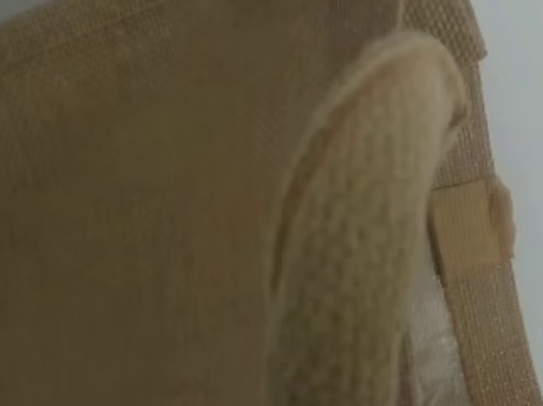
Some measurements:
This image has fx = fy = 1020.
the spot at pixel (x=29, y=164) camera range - 0.393 meters.
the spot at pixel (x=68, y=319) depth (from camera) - 0.386 meters.
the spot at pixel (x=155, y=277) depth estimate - 0.376 meters.
